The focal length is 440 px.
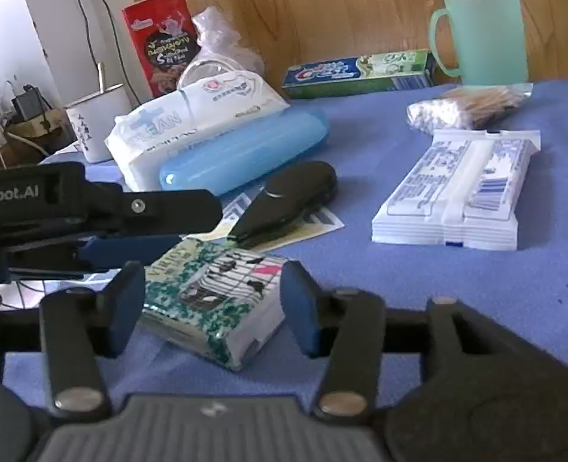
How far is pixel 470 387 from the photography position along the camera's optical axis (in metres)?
0.06

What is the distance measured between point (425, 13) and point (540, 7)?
5.75 inches

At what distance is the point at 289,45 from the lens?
1.998 feet

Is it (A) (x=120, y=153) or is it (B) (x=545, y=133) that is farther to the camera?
(A) (x=120, y=153)

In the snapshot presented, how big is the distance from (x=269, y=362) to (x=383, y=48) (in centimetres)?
47.2

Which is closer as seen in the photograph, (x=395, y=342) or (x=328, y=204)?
(x=395, y=342)

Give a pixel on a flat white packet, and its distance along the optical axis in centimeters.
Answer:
(457, 195), 21.3 centimeters

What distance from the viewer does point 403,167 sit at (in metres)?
0.29

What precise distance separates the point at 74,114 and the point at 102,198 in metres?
0.44

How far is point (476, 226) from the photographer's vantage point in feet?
0.65

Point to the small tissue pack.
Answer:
(215, 300)

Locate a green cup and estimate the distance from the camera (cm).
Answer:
(484, 33), 36.2 cm

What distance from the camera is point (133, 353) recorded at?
0.661ft

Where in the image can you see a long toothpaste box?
[361, 74]

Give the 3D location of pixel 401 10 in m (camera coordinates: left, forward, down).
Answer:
(-0.154, 0.489, -0.262)

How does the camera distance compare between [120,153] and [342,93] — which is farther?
[342,93]

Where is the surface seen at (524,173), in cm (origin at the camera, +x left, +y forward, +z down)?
(-13.4, 22.1, -2.6)

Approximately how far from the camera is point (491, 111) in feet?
0.99

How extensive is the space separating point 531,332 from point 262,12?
59.0 cm

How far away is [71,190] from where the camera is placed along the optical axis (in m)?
0.13

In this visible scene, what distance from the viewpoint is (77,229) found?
144 millimetres
